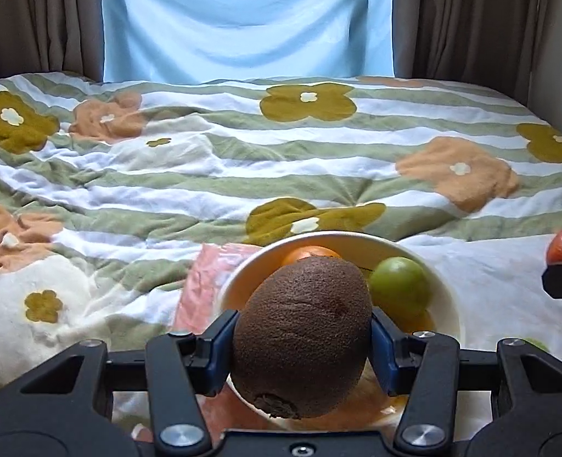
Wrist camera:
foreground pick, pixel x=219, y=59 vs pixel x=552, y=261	pixel x=552, y=261
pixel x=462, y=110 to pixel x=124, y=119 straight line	3.2 feet
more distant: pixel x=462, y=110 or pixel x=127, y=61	pixel x=127, y=61
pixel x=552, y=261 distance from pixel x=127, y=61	5.4 feet
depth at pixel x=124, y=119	3.5 feet
